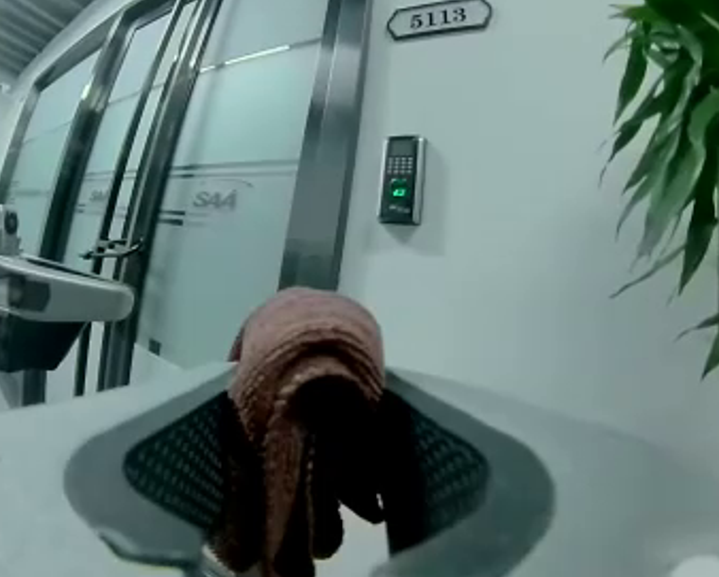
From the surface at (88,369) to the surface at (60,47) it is 341.9 centimeters.
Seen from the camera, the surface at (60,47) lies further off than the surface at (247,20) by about 87.8 centimeters.
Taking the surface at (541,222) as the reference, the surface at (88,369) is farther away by 47.2 centimeters.
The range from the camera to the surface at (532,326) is 56.3 centimeters.
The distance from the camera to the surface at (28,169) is 182.0 centimeters.
